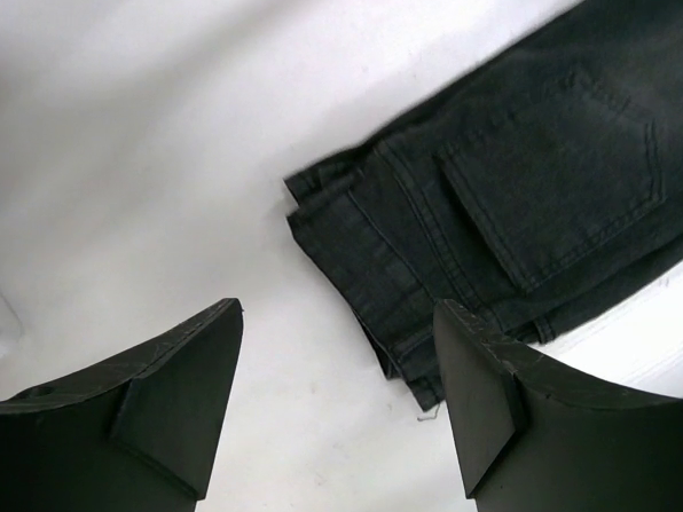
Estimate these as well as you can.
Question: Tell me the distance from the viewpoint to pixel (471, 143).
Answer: The distance from the camera to pixel (471, 143) is 306 millimetres.

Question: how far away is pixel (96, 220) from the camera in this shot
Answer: The camera is separated from pixel (96, 220) by 408 millimetres.

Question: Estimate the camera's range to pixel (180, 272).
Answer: The camera sees pixel (180, 272) at a depth of 392 millimetres.

